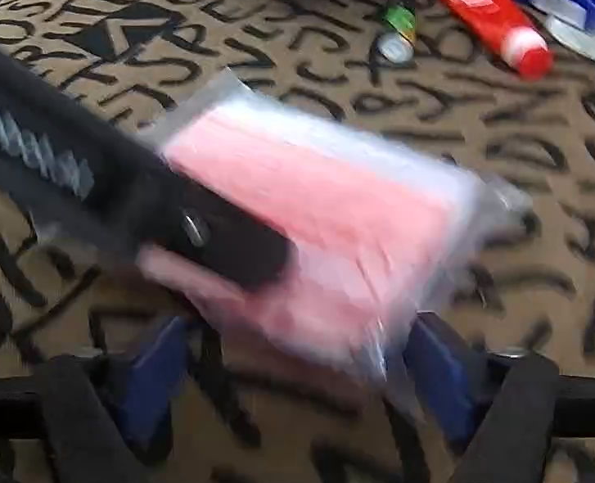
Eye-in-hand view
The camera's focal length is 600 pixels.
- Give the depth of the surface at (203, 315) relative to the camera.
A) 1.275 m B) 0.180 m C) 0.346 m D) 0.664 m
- B
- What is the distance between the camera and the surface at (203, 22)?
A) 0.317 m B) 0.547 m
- A
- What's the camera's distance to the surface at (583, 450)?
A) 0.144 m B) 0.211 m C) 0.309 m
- A
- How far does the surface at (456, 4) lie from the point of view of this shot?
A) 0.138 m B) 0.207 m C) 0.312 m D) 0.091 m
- C
